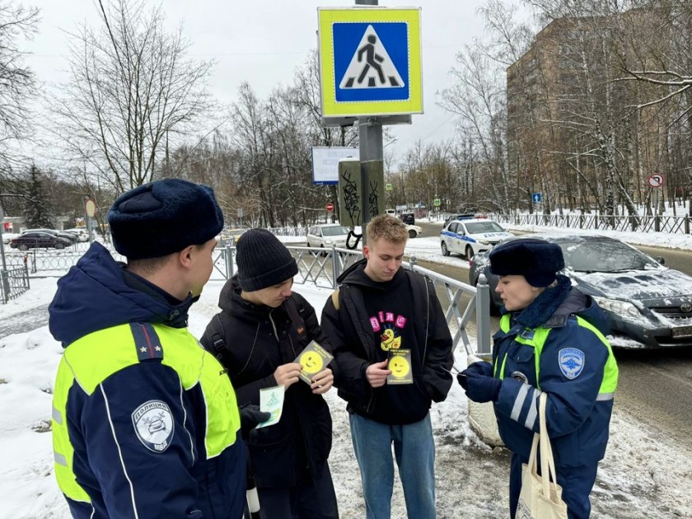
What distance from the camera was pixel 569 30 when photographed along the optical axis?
940 inches

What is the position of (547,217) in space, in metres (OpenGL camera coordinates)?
(16.41, 3.39, -36.75)

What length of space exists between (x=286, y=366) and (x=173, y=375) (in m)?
0.97

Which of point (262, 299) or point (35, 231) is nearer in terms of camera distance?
point (262, 299)

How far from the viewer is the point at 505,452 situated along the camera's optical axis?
362cm

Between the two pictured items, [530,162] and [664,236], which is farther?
[530,162]

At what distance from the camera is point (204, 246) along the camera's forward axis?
4.32 feet

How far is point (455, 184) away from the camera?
239 ft

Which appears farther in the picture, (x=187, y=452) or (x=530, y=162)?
(x=530, y=162)

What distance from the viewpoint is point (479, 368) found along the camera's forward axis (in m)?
2.22

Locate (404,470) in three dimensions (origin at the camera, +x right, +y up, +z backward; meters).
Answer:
(0.33, -1.21, -2.57)

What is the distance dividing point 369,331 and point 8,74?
15546mm

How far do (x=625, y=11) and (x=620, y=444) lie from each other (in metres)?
21.1

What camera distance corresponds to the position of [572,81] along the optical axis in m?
25.9

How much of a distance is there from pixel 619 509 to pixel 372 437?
68.8 inches

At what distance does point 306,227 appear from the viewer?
4378cm

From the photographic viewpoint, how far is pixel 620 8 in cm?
2073

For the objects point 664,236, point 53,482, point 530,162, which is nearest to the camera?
point 53,482

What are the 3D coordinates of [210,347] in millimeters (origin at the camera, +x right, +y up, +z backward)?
(-638, -413, -2123)

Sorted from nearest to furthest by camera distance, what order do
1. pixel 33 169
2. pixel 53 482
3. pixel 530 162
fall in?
pixel 53 482
pixel 33 169
pixel 530 162

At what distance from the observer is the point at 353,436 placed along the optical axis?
2.72 m

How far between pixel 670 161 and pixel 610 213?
8104 millimetres

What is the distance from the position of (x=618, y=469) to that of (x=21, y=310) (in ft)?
49.4
